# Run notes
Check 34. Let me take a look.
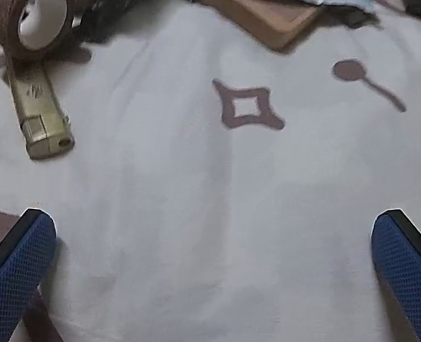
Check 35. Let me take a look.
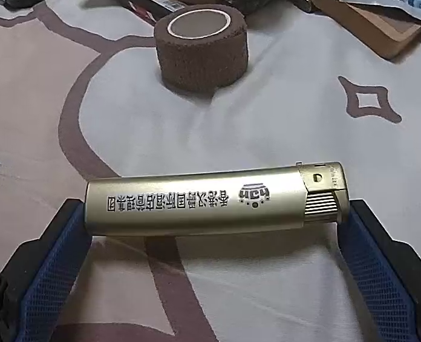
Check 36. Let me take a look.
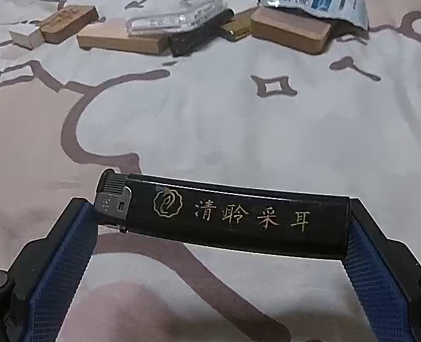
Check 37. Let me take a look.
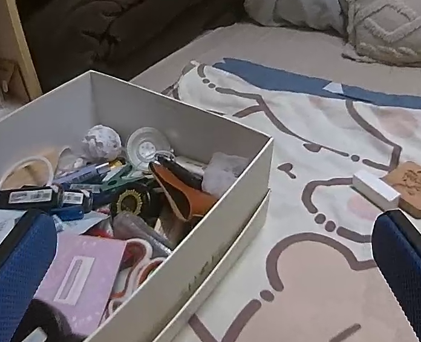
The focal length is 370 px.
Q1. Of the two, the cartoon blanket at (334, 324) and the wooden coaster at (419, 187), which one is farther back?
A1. the wooden coaster

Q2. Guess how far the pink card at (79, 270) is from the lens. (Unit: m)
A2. ~0.269 metres

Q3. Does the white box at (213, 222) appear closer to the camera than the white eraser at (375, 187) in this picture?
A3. yes

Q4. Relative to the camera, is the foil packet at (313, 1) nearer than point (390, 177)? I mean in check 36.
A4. no

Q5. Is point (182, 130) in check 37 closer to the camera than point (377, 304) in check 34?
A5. no

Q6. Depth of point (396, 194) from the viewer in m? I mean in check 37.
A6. ~0.386 metres

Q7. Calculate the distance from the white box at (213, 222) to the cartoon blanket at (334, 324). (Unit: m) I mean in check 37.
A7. ~0.144 metres

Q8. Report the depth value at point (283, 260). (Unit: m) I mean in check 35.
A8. ~0.115 metres

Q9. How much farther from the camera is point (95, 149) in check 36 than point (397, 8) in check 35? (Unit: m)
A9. 0.044 metres

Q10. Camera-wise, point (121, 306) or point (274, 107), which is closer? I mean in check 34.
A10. point (121, 306)

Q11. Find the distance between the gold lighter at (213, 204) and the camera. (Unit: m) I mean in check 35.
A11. ~0.109 metres

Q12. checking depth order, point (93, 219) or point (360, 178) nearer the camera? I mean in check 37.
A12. point (93, 219)

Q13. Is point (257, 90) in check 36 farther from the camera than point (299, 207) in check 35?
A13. yes

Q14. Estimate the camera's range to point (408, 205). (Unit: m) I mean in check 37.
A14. ~0.380 metres

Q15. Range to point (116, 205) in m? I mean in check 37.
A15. ~0.355 metres

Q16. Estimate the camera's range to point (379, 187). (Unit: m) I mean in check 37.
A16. ~0.402 metres

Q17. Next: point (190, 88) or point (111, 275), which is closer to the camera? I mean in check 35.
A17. point (111, 275)

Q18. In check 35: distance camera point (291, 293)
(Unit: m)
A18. ~0.108 metres

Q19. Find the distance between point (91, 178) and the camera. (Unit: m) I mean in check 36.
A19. ~0.202 metres

